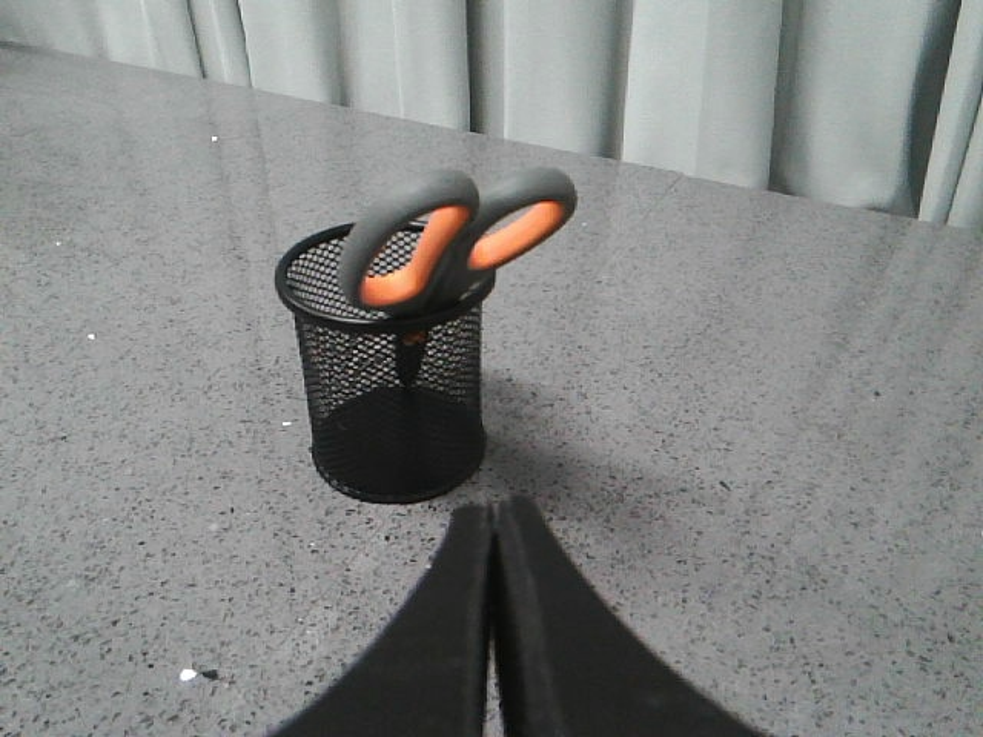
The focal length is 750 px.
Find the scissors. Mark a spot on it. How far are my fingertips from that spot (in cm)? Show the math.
Where the fingertips would meet: at (501, 556), depth ≈ 11.7 cm
Scissors: at (458, 249), depth ≈ 24.8 cm
Forward = object depth - fingertip depth = 24.8 - 11.7 = 13.1 cm
Right of the fingertips ≈ -1.4 cm
Down from the fingertips ≈ -6.6 cm
Straight-line distance = sqrt(forward^2 + right^2 + down^2) = sqrt(13.1^2 + (-1.4)^2 + (-6.6)^2) = 14.7 cm
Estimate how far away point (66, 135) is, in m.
0.705
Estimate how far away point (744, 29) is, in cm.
58.9
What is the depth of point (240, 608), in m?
0.285
